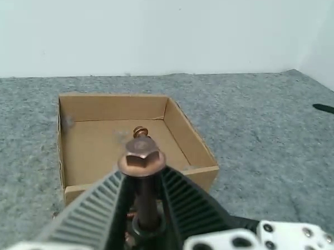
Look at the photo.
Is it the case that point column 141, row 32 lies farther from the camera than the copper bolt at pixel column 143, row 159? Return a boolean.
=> True
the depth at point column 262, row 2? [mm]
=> Around 592 millimetres
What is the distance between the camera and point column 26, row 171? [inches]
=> Around 12.3 inches
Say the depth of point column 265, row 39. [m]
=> Around 0.668 metres
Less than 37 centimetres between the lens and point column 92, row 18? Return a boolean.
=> False
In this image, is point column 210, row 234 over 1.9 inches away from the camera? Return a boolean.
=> True
